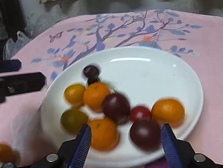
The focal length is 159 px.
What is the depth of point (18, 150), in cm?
20.7
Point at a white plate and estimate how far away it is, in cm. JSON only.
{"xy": [151, 71], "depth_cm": 29.8}
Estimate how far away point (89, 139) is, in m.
0.112
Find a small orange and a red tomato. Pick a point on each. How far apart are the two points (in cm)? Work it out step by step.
Small orange: at (4, 153), depth ≈ 17.5 cm
Red tomato: at (139, 113), depth ≈ 19.9 cm
Offset in the image plane ≈ 21.6 cm
Depth offset = 19.9 − 17.5 = 2.4 cm
Straight-line distance = √(offset in the image plane² + depth offset²) = √(21.6² + 2.4²) = 21.7 cm
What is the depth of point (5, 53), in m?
0.982
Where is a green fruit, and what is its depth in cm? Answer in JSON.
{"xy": [73, 119], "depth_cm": 19.8}
